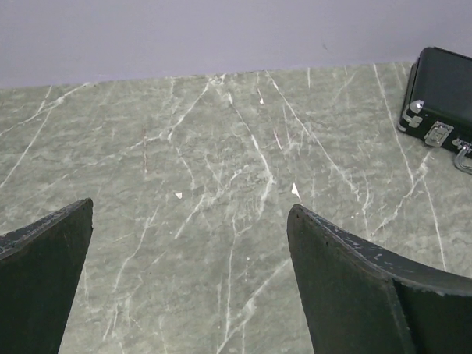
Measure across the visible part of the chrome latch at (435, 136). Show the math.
Physical span ~ 4.5 cm
Edge pixels: (429, 145), (445, 124)
Apparent span = sqrt((445 - 429)**2 + (145 - 124)**2) = 26 px
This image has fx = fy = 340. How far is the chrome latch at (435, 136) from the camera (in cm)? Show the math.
Depth = focal length * physical span / apparent span = 340 * 4.5 / 26 = 58.8 cm
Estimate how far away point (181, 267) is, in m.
0.441
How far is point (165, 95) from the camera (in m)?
0.628
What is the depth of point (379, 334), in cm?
7.3
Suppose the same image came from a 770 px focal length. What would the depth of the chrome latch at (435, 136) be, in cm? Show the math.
Depth = focal length * physical span / apparent span = 770 * 4.5 / 26 = 133.3 cm
